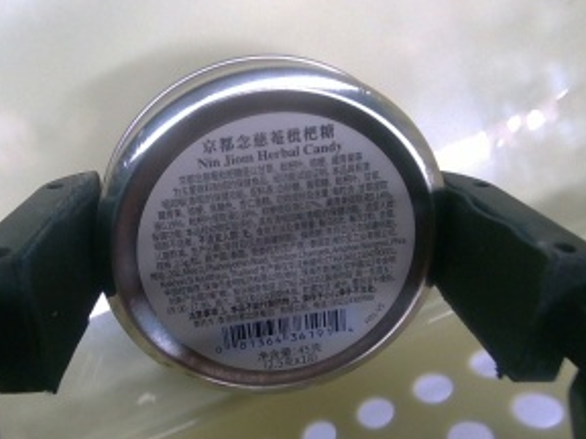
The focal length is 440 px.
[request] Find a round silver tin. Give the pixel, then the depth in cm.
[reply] (269,222), 9 cm
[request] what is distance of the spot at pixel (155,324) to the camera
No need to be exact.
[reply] 9 cm
